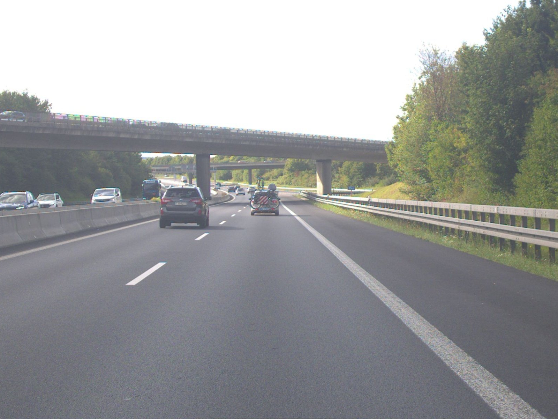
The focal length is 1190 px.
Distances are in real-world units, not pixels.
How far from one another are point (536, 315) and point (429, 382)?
227 inches

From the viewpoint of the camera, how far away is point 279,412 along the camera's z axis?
8.26m

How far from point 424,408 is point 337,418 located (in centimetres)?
76

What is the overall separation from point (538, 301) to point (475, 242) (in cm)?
1421

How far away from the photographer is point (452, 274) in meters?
22.2

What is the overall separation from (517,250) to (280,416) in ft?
73.4

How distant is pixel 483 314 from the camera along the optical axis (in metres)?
15.1

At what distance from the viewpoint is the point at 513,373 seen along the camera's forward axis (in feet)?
33.3

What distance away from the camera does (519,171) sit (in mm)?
44935

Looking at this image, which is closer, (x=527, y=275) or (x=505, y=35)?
(x=527, y=275)

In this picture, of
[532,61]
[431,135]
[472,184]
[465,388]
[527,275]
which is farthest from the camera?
[431,135]

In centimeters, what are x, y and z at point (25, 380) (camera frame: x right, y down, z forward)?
(-202, 136, 955)

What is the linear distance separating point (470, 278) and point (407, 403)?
12738mm

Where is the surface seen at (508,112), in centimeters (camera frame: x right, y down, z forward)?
(846, -355, 4403)

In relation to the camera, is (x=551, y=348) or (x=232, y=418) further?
(x=551, y=348)

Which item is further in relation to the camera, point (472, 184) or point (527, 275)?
point (472, 184)

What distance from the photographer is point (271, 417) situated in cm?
820

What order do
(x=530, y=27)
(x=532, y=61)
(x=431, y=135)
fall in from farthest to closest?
(x=431, y=135)
(x=530, y=27)
(x=532, y=61)

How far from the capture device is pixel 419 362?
35.2 feet

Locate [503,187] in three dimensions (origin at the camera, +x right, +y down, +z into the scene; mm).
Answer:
(8548, -827, 45521)

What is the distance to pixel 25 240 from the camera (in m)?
32.3

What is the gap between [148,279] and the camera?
67.3ft

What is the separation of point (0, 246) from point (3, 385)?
66.3 ft
